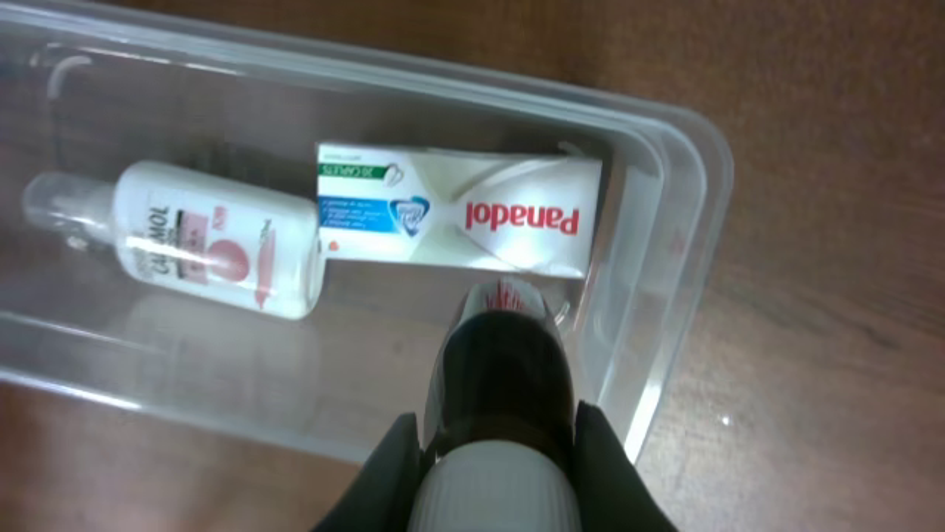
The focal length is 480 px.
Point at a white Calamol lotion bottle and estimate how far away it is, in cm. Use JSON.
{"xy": [211, 235], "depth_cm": 22.4}
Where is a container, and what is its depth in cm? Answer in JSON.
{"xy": [133, 86], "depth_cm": 24.4}
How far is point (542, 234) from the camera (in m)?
0.203
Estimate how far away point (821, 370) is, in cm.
24.4
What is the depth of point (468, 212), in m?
0.206
